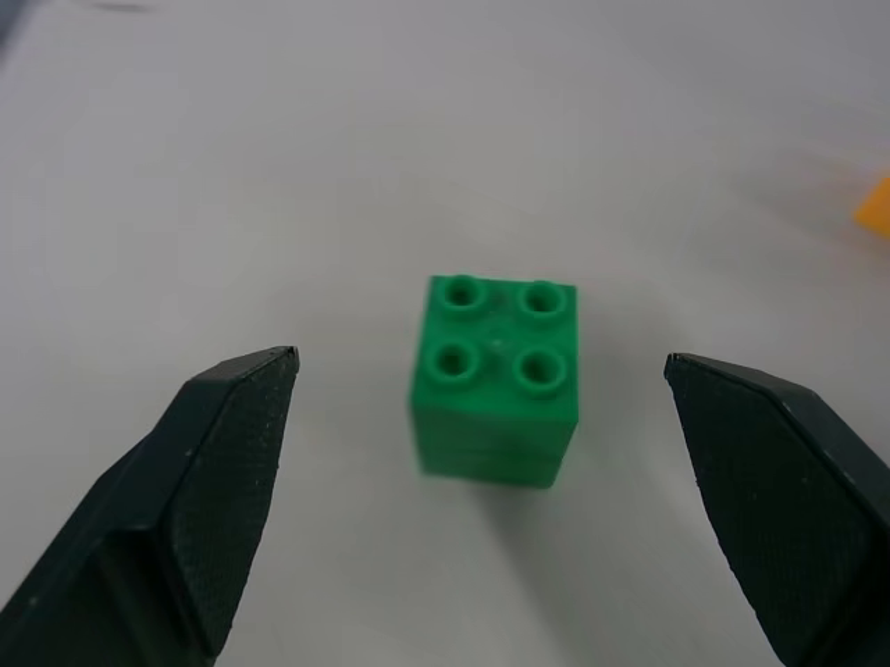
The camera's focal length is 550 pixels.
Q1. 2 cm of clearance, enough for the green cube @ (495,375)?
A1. No

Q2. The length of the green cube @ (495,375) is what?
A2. 4.4 cm

